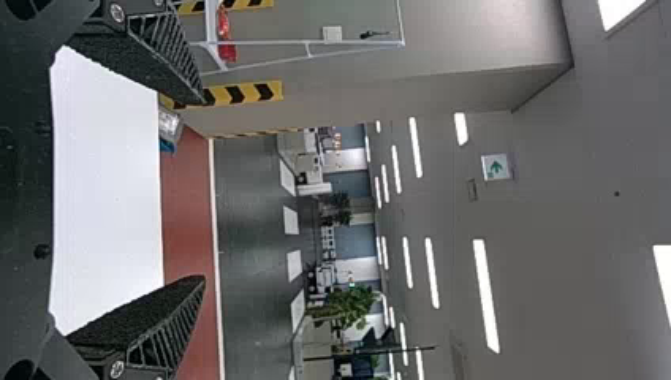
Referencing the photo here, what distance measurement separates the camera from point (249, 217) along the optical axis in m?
4.43

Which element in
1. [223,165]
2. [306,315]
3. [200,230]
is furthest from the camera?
[306,315]

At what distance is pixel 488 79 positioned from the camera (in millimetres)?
2350

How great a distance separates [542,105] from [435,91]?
85.1cm

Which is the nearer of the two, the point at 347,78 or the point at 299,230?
the point at 347,78

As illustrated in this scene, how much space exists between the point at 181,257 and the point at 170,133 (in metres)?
0.95

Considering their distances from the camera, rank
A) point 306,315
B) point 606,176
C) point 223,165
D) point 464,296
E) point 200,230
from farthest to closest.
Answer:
point 306,315 → point 464,296 → point 223,165 → point 200,230 → point 606,176

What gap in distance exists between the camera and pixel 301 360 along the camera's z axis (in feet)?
20.23

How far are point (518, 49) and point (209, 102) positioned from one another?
6.720 ft

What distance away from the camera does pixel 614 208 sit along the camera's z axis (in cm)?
199.1

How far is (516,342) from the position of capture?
333.5 cm

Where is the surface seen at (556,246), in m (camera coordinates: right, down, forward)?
(1.635, 0.438, 2.586)

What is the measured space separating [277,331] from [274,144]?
3.32 meters

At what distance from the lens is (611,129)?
6.406 feet

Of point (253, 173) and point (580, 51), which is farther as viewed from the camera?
point (253, 173)

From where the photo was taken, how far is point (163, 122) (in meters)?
2.05

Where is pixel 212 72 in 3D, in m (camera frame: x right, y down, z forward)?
(-0.817, -0.744, 2.186)

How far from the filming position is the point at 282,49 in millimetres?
2247

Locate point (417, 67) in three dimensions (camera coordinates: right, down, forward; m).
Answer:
(0.494, -0.784, 2.218)

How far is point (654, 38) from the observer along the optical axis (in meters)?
1.66

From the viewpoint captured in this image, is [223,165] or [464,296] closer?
[223,165]

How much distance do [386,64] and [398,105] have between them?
1.543ft

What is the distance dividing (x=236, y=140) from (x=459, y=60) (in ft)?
9.43
